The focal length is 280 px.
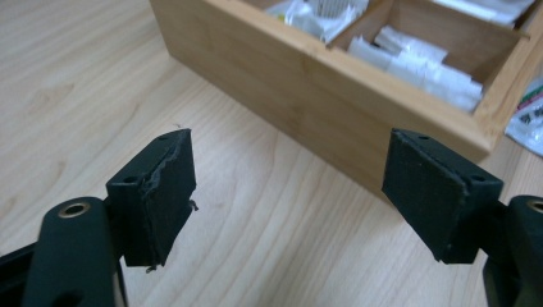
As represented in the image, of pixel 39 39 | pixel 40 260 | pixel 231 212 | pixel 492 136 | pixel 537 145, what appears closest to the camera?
pixel 40 260

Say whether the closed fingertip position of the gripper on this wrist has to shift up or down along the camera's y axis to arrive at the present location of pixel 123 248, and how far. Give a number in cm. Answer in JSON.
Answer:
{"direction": "down", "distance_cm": 2.4}

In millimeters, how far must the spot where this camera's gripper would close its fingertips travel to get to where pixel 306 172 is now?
72

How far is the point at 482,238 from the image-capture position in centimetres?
6.8

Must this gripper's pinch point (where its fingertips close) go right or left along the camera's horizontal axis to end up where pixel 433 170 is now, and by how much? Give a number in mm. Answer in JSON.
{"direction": "right", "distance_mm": 33}

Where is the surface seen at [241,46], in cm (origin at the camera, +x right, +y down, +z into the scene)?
(-1.8, -6.4, 16.5)

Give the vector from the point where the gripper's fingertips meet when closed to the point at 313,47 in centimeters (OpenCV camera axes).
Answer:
(1.0, -5.3, 2.3)

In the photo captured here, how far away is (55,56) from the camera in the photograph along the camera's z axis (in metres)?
0.246

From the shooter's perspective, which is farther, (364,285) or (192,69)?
(192,69)

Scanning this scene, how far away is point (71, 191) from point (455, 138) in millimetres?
213

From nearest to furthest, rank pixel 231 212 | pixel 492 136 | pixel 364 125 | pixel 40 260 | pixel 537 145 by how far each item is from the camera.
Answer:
pixel 40 260 < pixel 492 136 < pixel 364 125 < pixel 231 212 < pixel 537 145

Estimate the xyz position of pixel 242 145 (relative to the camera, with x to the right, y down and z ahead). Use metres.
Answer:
(-0.020, -0.006, 0.193)

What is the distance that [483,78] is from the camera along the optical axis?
159 millimetres

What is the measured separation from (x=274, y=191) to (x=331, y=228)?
40 millimetres

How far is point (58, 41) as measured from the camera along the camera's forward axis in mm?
258

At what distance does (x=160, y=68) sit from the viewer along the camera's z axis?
9.32 inches

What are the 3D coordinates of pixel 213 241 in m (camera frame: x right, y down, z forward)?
(-0.033, 0.050, 0.159)

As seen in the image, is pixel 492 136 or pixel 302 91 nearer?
pixel 492 136

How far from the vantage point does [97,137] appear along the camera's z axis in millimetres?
198

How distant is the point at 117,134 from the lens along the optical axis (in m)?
0.199

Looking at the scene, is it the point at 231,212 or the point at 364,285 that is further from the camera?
the point at 231,212

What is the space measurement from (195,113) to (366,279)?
0.158m

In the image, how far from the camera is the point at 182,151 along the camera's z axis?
0.093 meters

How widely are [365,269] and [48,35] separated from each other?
1.107ft

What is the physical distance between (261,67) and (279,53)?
0.069ft

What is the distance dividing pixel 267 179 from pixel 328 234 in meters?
0.050

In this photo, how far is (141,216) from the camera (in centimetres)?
7.2
